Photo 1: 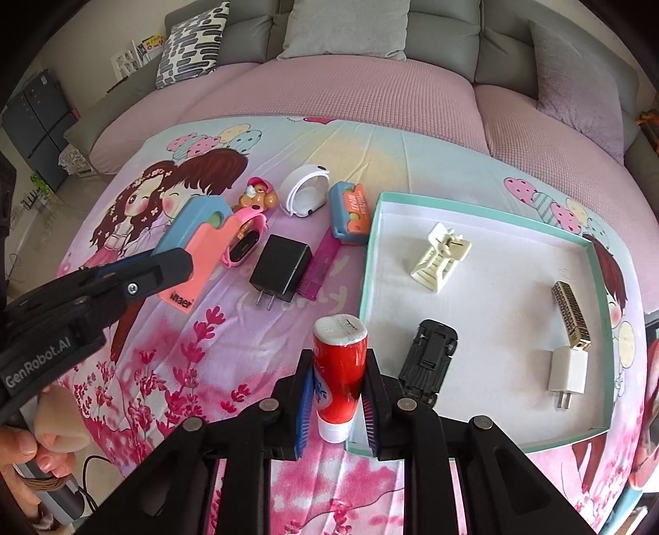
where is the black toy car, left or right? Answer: right
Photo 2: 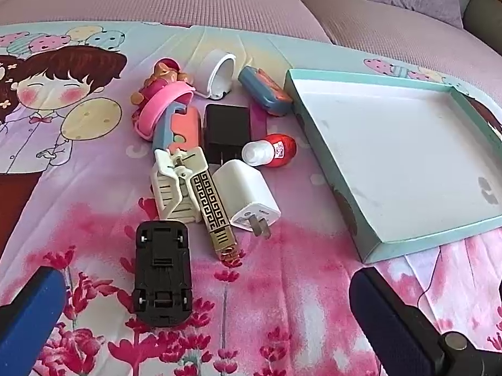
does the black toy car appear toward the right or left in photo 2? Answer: left
